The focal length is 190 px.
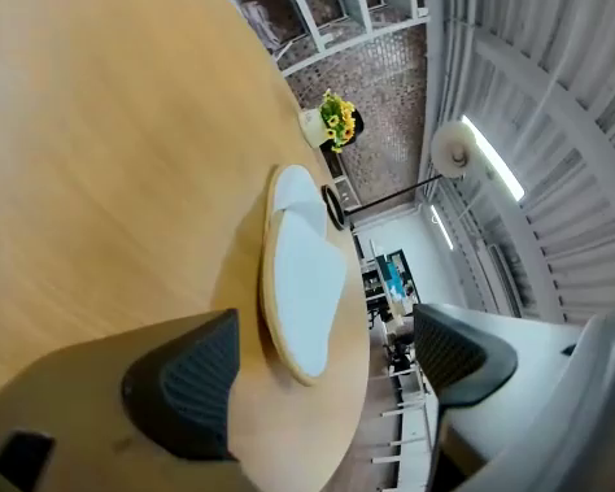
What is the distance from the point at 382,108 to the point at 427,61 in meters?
0.982

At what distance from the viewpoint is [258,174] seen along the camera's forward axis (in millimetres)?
253

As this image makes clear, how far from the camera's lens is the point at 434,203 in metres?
4.701

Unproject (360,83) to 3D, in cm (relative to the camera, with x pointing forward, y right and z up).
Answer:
(200.0, 67.9, 214.4)

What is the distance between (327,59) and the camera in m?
1.632

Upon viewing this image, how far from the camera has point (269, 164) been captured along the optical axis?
29.2 centimetres

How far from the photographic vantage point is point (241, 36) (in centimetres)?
31.3

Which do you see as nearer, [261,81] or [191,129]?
[191,129]

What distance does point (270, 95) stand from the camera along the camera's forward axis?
1.289 feet

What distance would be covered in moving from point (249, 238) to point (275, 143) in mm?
234

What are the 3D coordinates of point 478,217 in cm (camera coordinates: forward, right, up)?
(325.9, 359.6, 48.0)

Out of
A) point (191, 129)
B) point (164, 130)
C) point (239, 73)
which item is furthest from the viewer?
point (239, 73)

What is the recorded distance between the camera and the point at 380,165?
152.15 inches

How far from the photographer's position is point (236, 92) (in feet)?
0.808

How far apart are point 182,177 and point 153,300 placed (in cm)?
9.5

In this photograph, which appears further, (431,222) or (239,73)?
(431,222)

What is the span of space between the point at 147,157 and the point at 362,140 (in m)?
3.646

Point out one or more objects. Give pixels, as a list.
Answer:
- slipper (301,273)
